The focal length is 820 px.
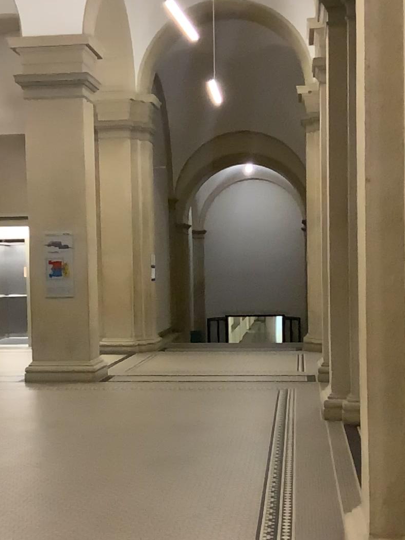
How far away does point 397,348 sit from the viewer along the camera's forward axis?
3790mm

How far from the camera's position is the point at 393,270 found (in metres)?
3.79

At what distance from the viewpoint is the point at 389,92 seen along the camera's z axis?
381 cm

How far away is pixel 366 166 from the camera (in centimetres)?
395

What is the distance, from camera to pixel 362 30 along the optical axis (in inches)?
156
